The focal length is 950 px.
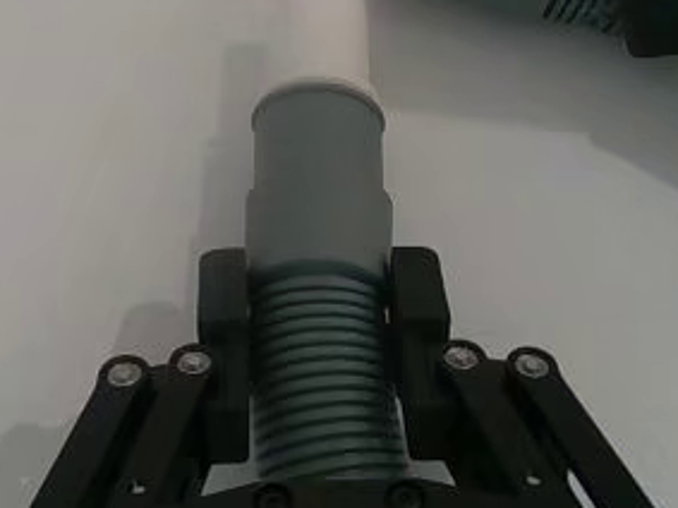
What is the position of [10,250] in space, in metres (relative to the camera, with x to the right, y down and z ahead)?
(-0.051, -0.001, 0.145)

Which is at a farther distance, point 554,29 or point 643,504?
point 554,29

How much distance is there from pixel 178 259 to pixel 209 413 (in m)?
0.029

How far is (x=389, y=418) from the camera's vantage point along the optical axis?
0.466 feet

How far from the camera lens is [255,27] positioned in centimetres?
17.2

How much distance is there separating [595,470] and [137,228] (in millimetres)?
77

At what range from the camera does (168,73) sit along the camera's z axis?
165mm

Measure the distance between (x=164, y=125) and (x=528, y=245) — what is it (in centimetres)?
6.5

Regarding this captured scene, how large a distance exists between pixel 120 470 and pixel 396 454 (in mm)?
40

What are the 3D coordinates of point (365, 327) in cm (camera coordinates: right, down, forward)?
(0.4, 1.1, 14.5)

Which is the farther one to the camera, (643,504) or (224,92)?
(224,92)

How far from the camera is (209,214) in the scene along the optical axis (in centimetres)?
15.4

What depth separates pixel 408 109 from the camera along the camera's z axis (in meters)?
0.168

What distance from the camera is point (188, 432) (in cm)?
12.4

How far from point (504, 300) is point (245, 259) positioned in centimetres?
4.2

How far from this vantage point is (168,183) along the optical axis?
6.09 inches

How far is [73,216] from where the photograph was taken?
5.88 inches

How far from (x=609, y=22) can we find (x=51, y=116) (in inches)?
3.96

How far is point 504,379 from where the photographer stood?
5.32 inches

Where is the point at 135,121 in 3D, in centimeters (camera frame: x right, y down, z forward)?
(-3.5, -2.3, 15.9)
